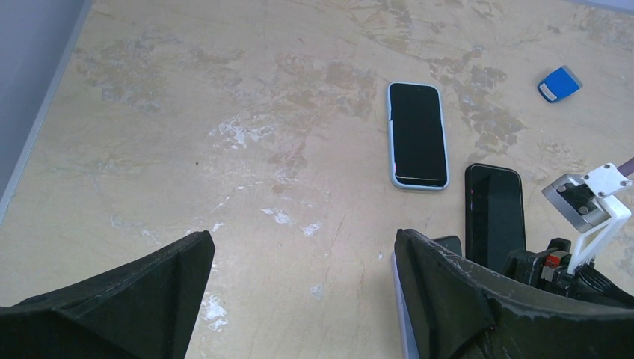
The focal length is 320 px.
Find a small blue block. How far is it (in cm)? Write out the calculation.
Position in the image: (558, 86)
Opposite edges: (551, 73), (566, 96)
Apparent size = √((566 - 551)² + (96 - 73)²) = 27 px
Real size ≈ 4.1 cm
Depth = focal length · real size / apparent size = 320 · 4.1 / 27 = 48.6 cm
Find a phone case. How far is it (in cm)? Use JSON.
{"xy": [397, 183], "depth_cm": 40.0}
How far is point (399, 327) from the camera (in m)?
0.359
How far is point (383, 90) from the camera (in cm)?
44.8
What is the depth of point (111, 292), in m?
0.078
